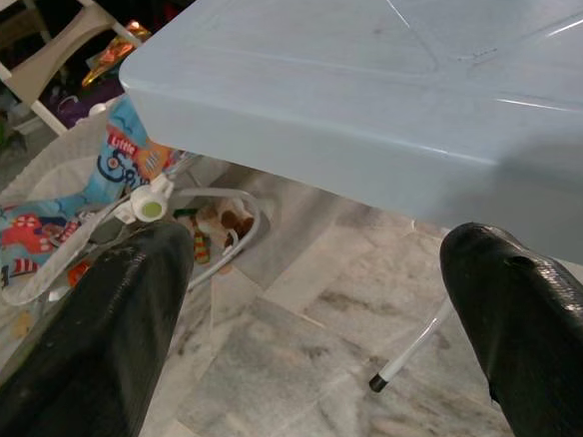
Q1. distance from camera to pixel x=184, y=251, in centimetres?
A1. 10 cm

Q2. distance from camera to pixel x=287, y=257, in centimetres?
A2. 102 cm

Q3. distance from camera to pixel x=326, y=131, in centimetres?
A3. 16 cm

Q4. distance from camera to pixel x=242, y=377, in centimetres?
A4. 86 cm

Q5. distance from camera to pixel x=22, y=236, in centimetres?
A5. 91 cm

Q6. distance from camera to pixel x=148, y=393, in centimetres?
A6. 8 cm

